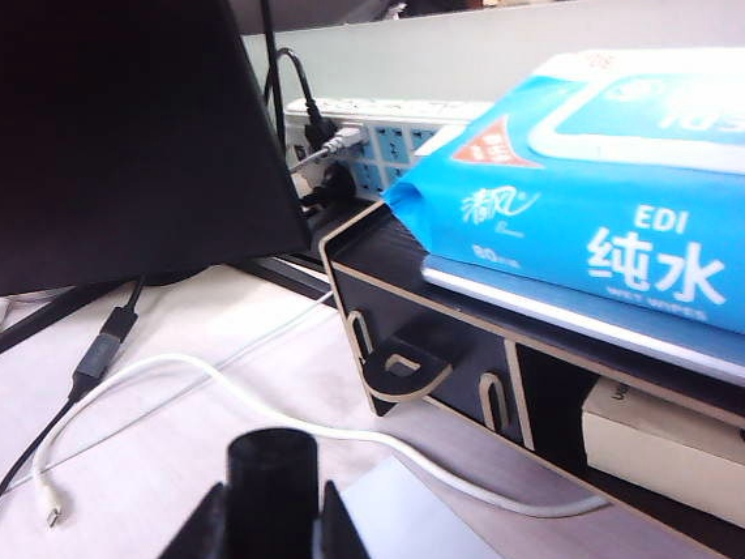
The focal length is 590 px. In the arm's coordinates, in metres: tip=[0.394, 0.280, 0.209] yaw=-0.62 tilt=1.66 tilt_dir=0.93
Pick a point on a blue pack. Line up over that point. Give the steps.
Blue pack: pixel (598, 182)
Going straight down, the gripper lands at: (279, 490)
Error right in the picture ≈ 0.089 m
Error up in the picture ≈ 0.108 m
Picture right, in the arm's axes = (cos(yaw), sin(yaw)) = (cos(-0.62), sin(-0.62)) = (0.814, -0.581)
Picture up, in the arm's axes = (-sin(yaw), cos(yaw)) = (0.581, 0.814)
Move = error right × picture right + error up × picture up = 0.089 × (0.814, -0.581) + 0.108 × (0.581, 0.814) = (0.135, 0.036) m
Target = tip + move = (0.394, 0.280) + (0.135, 0.036) = (0.529, 0.316) m
Length of the move = √(0.135² + 0.036²) = 0.140 m
Lined up to begin with (within 0.02 m)? 0.140 ≥ 0.02, so no
